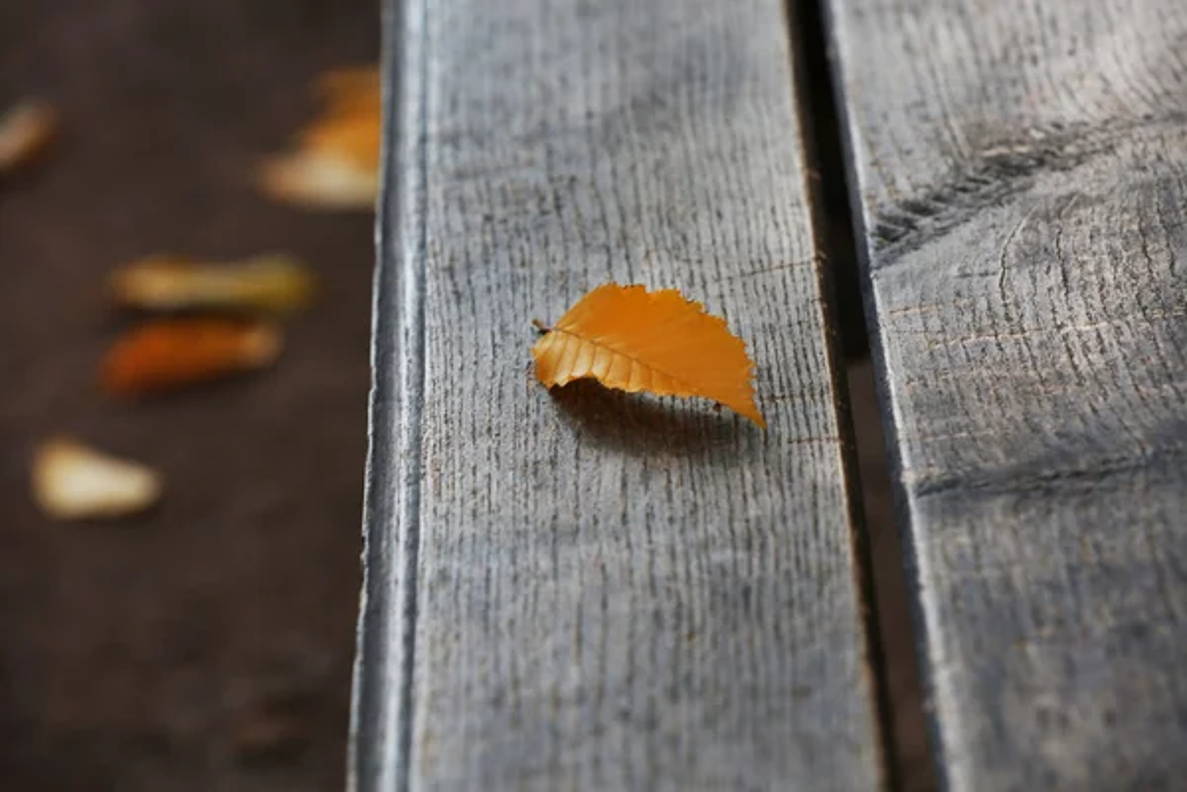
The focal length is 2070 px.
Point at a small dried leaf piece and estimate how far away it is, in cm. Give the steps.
Location: (647, 347)
Edge pixels: (550, 329), (752, 367)
Size in the image = sqrt((752 - 550)**2 + (367 - 329)**2) = 206 px
Physical size ~ 4.2 cm
Distance = focal length * physical size / size in the image = 2070 * 4.2 / 206 = 42.2 cm
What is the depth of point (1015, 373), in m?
0.415
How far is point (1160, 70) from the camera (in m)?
0.475
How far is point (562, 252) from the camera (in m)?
0.453
